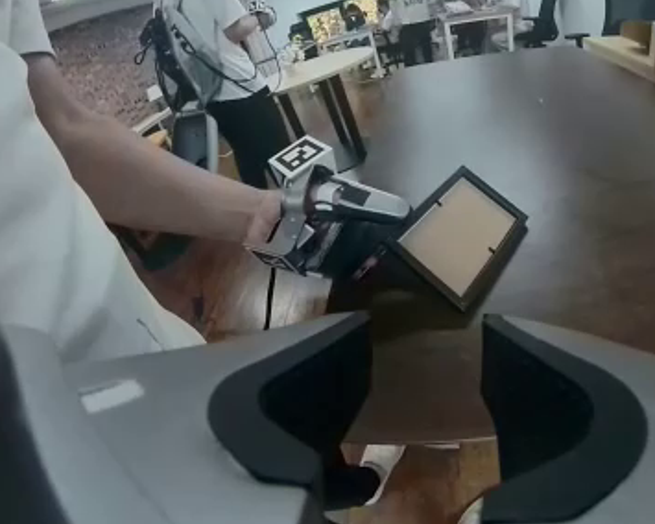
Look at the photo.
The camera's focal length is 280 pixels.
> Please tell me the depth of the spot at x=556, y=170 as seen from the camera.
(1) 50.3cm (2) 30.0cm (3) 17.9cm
2
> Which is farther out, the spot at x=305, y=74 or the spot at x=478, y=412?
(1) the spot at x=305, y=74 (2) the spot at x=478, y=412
1
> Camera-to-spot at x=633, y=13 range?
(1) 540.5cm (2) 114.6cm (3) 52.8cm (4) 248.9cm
3
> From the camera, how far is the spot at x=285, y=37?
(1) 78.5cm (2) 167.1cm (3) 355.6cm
3
